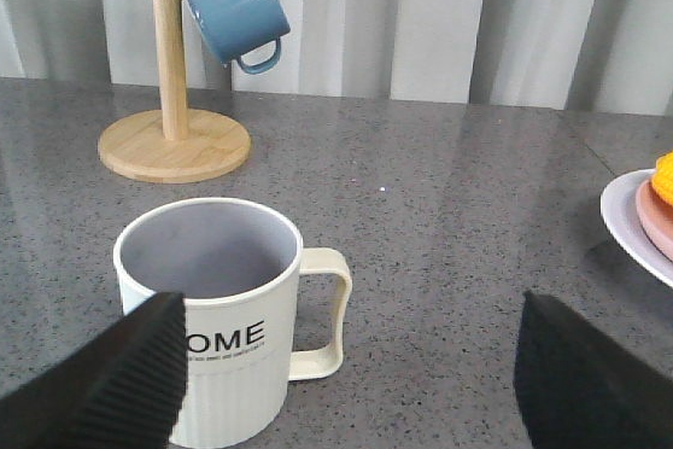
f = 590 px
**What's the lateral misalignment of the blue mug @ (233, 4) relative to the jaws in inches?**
It comes to 3.7 in left.

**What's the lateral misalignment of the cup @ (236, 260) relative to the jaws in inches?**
It comes to 2.5 in left.

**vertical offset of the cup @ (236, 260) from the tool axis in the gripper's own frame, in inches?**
In the gripper's frame, the vertical correction needed to align with the cup @ (236, 260) is 2.9 in down.

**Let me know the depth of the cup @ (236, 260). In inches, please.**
Roughly 12.5 in from the viewpoint.

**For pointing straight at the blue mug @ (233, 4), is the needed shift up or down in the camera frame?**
It has to go up to point at the blue mug @ (233, 4).

